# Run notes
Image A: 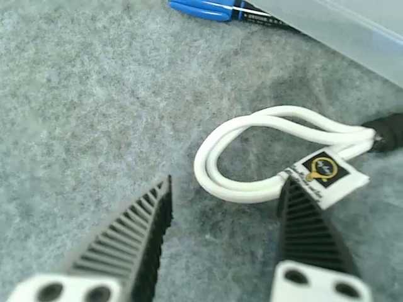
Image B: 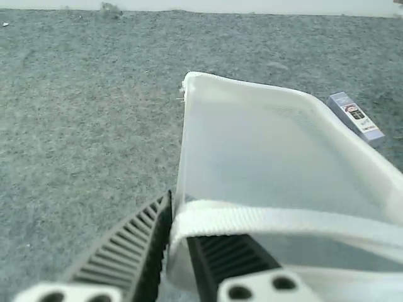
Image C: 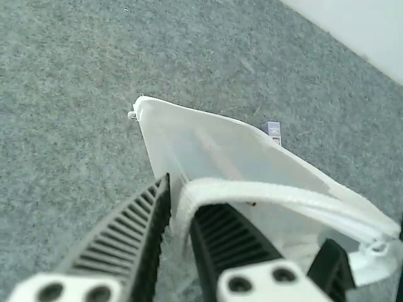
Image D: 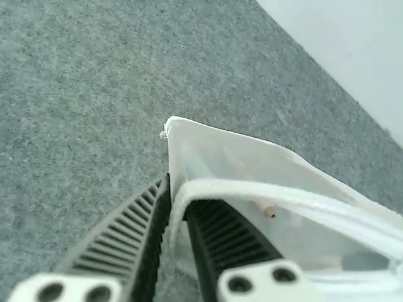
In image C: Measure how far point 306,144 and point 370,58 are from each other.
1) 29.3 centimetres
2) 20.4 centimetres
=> 2
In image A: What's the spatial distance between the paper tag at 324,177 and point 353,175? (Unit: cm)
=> 1.3 centimetres
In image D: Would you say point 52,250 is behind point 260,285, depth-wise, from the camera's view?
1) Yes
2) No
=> 1
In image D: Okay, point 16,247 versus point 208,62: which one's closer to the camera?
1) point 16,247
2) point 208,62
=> 1
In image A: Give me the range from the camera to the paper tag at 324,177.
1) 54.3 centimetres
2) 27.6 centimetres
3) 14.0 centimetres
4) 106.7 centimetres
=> 3
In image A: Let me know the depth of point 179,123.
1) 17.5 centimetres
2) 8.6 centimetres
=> 1
